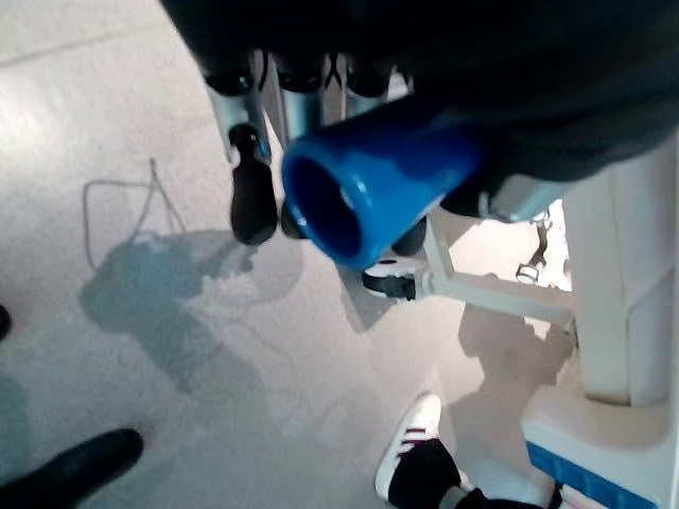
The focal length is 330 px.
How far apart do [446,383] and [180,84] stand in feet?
3.093

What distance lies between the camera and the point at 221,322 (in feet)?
1.835

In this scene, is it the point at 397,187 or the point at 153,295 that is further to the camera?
the point at 153,295

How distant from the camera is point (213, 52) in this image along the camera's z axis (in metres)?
0.079

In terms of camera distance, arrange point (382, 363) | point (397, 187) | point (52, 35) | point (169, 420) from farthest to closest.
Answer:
point (382, 363)
point (169, 420)
point (52, 35)
point (397, 187)

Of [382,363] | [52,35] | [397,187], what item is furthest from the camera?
[382,363]

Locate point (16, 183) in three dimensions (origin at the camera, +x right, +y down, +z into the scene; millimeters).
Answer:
(-387, -106, 389)

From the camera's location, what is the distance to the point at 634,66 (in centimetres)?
5.0

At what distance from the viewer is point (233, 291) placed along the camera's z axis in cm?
56.7

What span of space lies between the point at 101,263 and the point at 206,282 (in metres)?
0.139

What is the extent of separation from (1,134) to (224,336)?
38.0 cm

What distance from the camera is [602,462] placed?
311mm

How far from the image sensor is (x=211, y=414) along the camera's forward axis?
0.568 meters

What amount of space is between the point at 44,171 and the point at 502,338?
1.244 meters

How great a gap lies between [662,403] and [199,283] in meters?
0.589

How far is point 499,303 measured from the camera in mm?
547

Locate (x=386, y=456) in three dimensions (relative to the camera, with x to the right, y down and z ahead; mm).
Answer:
(103, 447, 809)

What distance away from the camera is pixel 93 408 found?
1.519 ft

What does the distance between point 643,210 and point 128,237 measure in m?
0.568

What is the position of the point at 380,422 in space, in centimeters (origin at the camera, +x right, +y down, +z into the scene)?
(8.9, 37.0, 82.3)

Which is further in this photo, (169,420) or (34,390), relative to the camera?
(169,420)

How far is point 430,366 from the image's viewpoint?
922 mm
